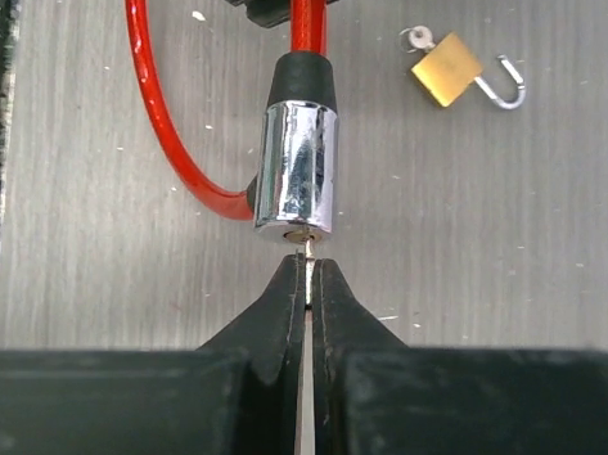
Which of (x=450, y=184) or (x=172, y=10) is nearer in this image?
(x=172, y=10)

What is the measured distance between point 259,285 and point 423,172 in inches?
5.95

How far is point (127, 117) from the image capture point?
1.123 feet

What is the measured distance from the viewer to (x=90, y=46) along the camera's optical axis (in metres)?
0.337

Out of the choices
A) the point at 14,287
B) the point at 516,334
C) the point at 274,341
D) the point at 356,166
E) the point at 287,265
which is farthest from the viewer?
the point at 516,334

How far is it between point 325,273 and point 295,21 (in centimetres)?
9.3

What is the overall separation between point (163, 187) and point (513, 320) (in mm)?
287

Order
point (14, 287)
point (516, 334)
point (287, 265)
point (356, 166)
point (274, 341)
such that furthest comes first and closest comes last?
point (516, 334) > point (356, 166) > point (14, 287) > point (287, 265) > point (274, 341)

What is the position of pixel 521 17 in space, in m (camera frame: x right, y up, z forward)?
(0.180, 0.174, 0.404)

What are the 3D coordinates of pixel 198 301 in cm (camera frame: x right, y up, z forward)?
(-7.2, -5.1, 35.1)

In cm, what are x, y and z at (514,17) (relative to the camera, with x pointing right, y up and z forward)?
(17.4, 17.3, 40.3)

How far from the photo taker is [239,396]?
0.139 ft

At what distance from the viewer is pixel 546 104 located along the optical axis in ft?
1.339

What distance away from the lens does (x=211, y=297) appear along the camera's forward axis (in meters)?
0.353

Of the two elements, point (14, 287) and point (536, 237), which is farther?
point (536, 237)

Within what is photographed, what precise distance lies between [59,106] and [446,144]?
0.279m

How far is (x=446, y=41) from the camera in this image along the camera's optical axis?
37.3 cm

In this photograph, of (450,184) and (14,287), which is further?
(450,184)

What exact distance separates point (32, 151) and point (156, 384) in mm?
346

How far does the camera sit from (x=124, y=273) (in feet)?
1.120

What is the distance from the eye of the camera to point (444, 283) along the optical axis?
1.273 feet

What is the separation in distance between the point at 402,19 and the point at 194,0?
0.157 metres

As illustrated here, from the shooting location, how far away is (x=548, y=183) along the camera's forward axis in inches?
16.04
